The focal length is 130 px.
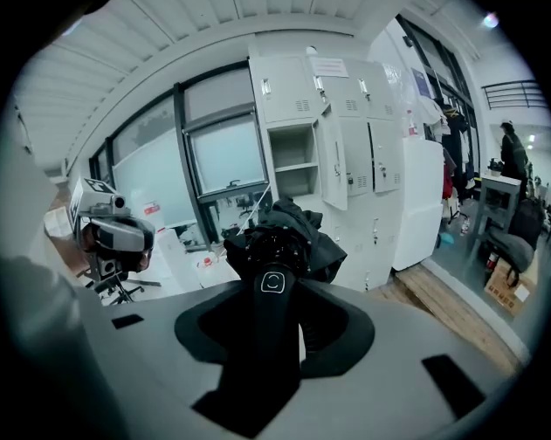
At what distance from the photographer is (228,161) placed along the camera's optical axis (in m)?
1.349

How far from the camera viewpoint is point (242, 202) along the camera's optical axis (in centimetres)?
149.9

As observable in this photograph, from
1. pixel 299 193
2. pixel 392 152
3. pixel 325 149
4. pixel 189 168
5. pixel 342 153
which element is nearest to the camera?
pixel 342 153

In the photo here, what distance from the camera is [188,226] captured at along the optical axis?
1.606 m

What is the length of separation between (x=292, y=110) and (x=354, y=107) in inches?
14.56

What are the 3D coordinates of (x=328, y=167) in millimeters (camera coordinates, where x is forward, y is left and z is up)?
(535, -235, 234)

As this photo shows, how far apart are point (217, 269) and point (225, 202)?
75.9 cm

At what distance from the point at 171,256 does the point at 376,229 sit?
5.815 feet

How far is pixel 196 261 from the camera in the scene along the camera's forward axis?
1.426 meters

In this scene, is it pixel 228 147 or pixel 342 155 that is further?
pixel 228 147

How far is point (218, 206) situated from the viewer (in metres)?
1.518

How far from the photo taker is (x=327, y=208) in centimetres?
72.4

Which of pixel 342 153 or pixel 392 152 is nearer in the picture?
pixel 342 153

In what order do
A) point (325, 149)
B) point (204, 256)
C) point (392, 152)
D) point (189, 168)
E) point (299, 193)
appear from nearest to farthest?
point (325, 149), point (392, 152), point (299, 193), point (189, 168), point (204, 256)

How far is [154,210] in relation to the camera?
1001 millimetres

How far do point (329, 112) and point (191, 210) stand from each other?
1711mm

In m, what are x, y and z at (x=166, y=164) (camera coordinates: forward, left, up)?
(1.315, 1.384, 0.698)

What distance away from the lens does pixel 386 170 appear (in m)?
0.637

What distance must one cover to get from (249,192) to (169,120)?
1449mm

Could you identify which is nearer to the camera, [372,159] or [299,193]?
[372,159]

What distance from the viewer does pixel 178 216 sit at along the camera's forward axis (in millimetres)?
1533

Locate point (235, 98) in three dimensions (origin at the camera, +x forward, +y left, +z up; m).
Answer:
(1.085, 0.438, 1.317)

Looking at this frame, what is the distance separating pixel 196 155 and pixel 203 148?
0.365 feet
